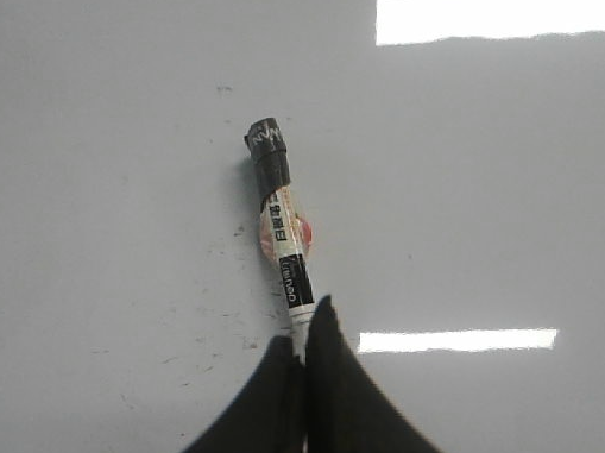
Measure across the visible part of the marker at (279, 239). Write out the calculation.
Physical span: about 2.9 cm
Opposite edges: (261, 245), (310, 230)
Span in pixels = sqrt((310 - 261)^2 + (245 - 230)^2) = 51 px
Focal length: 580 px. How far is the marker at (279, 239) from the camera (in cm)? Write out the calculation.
Depth = focal length * physical span / span in pixels = 580 * 2.9 / 51 = 33.0 cm
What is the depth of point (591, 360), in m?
0.324
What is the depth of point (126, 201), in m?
0.351
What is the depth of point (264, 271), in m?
0.340
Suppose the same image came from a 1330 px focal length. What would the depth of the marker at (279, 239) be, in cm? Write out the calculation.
Depth = focal length * physical span / span in pixels = 1330 * 2.9 / 51 = 75.6 cm
